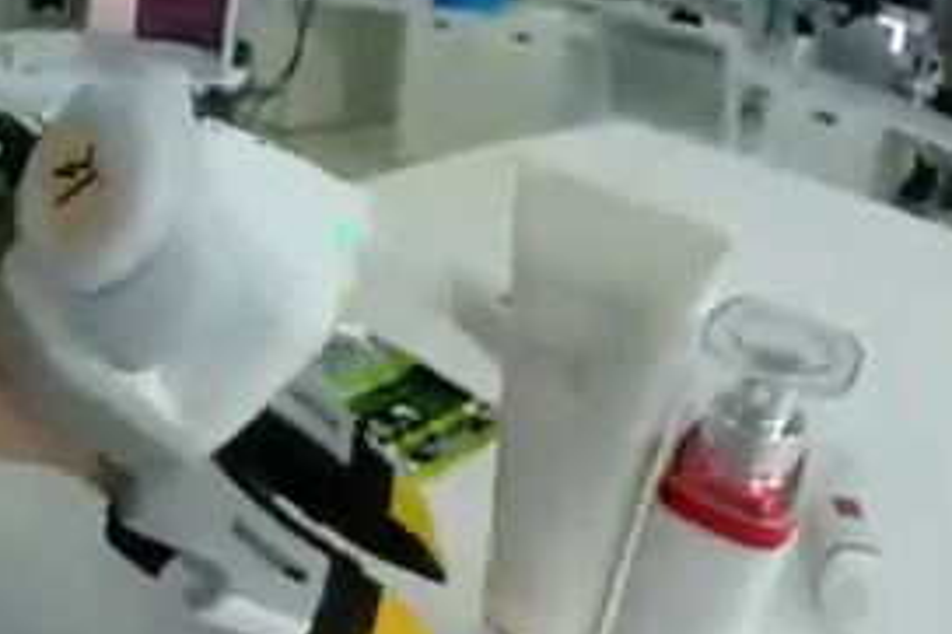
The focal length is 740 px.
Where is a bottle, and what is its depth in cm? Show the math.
Position in the image: (712, 544)
Edge pixels: (646, 517), (777, 567)
Size in the image = sqrt((777 - 646)**2 + (567 - 517)**2) = 140 px
Actual size ~ 3.7 cm
Distance from the camera = focal length * actual size / size in the image = 740 * 3.7 / 140 = 19.6 cm
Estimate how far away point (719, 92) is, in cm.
179.5
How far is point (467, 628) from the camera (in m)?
0.295
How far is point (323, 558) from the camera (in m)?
0.205
